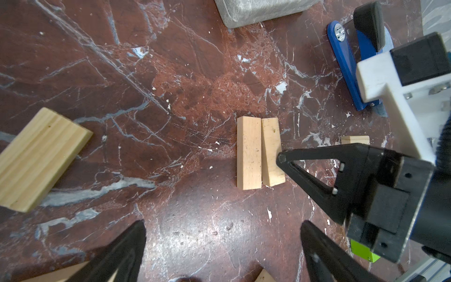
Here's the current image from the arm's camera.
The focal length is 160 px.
The lime green block located at (356, 249): which way does the pale wood block located at (249, 124) have to move to get there, right or left? -> right
Looking at the pale wood block located at (249, 124), would the lime green block located at (356, 249) have to come closer to the camera or go farther from it to end up there? -> closer
With respect to the picture, does the lime green block located at (356, 249) head down or up to reach the pale wood block located at (249, 124)? -> up
In the robot's view, is the pale wood block located at (249, 124) narrower than 6 cm? -> yes
